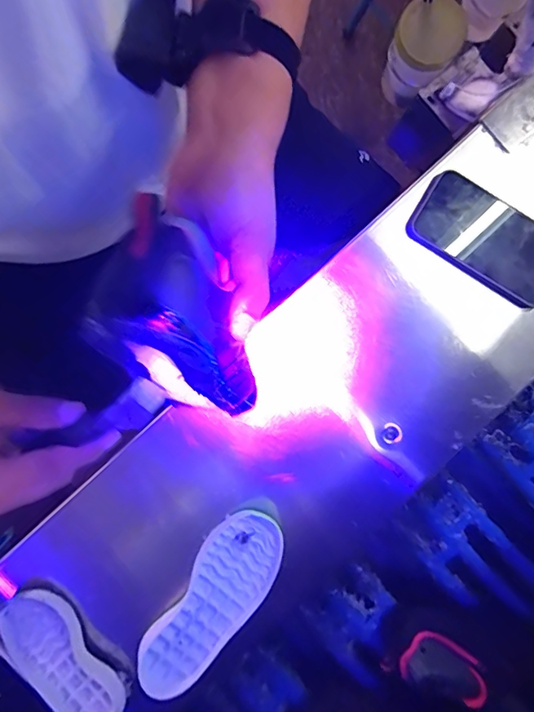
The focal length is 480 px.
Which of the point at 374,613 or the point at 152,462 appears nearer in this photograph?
the point at 374,613

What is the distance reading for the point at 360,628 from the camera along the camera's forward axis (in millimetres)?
566

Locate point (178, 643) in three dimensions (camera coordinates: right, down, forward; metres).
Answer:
(-0.089, 0.291, 0.518)

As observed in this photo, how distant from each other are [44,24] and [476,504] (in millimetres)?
589

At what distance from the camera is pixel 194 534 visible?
953 millimetres

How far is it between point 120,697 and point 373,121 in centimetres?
126.8

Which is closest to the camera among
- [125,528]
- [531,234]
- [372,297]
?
[531,234]

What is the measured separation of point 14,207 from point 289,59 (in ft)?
0.779

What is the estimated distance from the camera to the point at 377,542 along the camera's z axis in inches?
22.56

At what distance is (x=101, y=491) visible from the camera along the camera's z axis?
3.028 feet

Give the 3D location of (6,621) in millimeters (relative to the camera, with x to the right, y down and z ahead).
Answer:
(-261, 265, 518)

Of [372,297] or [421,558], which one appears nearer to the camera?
[421,558]

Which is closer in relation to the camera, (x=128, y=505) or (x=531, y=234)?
(x=531, y=234)

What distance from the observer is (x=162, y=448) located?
0.999 meters

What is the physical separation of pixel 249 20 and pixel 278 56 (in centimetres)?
2.7

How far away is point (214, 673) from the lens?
0.584 meters

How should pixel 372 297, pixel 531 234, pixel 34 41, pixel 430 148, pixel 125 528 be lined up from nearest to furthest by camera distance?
pixel 34 41
pixel 531 234
pixel 430 148
pixel 372 297
pixel 125 528

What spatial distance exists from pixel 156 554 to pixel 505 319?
719 mm

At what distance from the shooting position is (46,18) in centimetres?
24.9

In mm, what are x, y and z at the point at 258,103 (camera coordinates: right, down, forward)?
(-5, -156, 288)

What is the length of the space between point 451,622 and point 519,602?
84mm

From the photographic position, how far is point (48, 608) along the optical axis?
0.514 metres

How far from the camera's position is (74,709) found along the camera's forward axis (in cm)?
51.8
